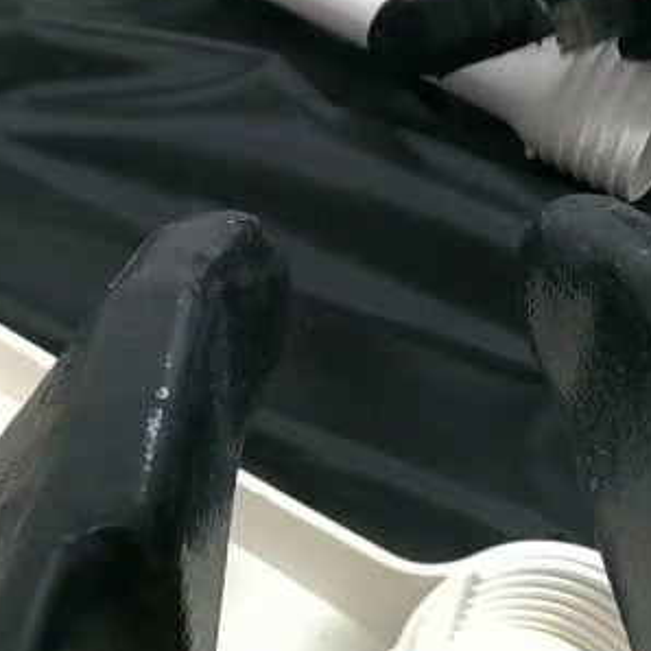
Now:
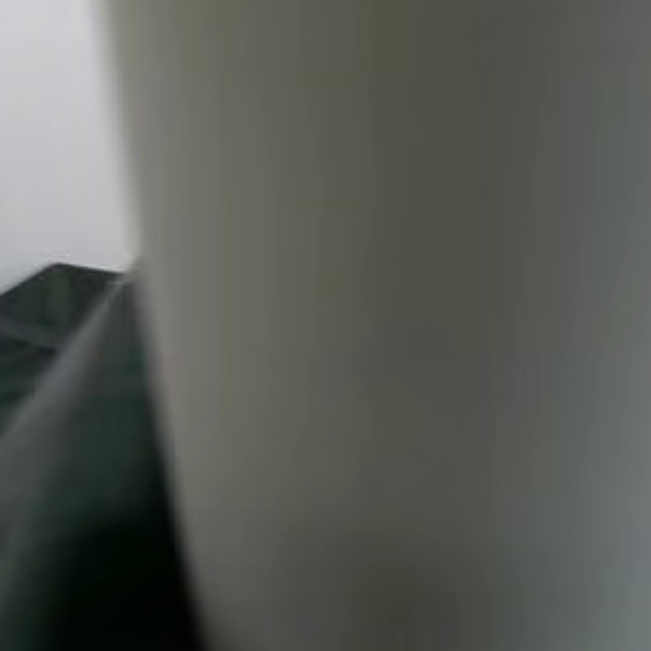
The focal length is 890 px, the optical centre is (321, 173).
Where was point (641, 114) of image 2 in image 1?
out of view
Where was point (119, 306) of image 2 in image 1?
on the gripper
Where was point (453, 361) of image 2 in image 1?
out of view
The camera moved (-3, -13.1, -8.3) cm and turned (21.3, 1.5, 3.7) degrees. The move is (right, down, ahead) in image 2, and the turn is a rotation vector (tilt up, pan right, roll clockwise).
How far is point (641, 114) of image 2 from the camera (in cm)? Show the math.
Match in image 1: out of view, so can't triangulate
Depth by eye ≈ 5.2 cm
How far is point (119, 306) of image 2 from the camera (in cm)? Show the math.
Match in image 1: it moves with the camera, so can't triangulate
Depth by eye ≈ 7.7 cm
